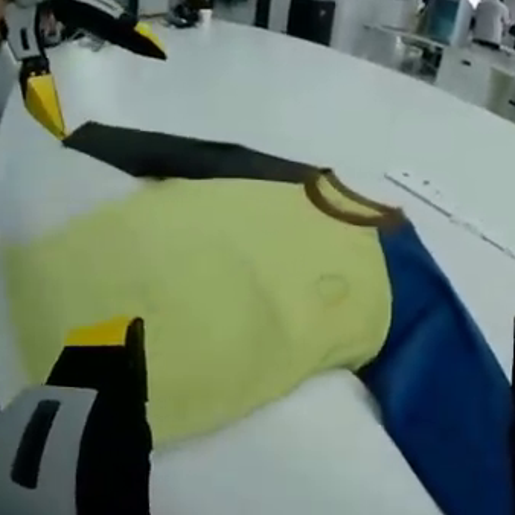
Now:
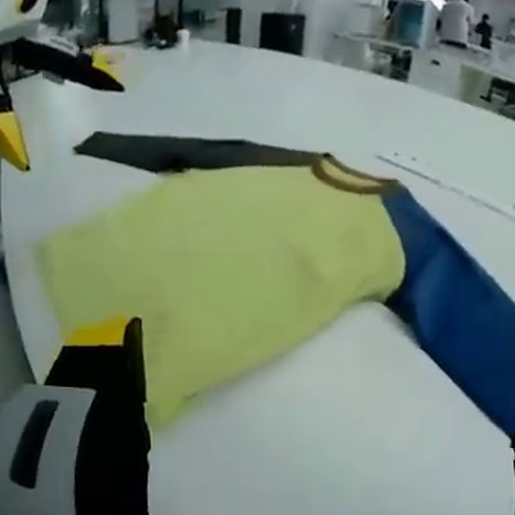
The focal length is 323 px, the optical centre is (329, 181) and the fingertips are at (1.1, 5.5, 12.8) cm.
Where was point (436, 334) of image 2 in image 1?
[409, 418]
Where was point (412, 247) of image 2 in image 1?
[403, 301]
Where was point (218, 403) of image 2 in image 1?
[173, 458]
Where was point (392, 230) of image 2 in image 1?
[384, 276]
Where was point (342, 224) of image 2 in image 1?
[327, 262]
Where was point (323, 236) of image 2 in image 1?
[302, 278]
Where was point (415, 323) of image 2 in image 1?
[387, 403]
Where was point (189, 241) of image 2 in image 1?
[153, 267]
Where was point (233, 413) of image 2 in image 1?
[191, 469]
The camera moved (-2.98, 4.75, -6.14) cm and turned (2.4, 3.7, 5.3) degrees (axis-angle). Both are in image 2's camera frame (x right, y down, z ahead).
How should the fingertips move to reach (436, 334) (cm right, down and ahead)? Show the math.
Same point in image 1: (409, 418)
Lens distortion: too large to triangulate
Estimated depth ≈ 25.4 cm
Right of the camera ≈ 9.5 cm
Down from the camera ≈ 13.6 cm
Offset = (right, down, depth) − fingertips = (9.5, 13.6, 25.4) − (1.1, 5.5, 12.8) = (8.4, 8.1, 12.6) cm
Between the fingers? no
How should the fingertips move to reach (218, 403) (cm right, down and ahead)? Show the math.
Same point in image 1: (173, 458)
Lens distortion: too large to triangulate
Estimated depth ≈ 18.2 cm
Right of the camera ≈ -8.0 cm
Down from the camera ≈ 15.9 cm
Offset = (right, down, depth) − fingertips = (-8.0, 15.9, 18.2) − (1.1, 5.5, 12.8) = (-9.1, 10.4, 5.4) cm
Between the fingers? no
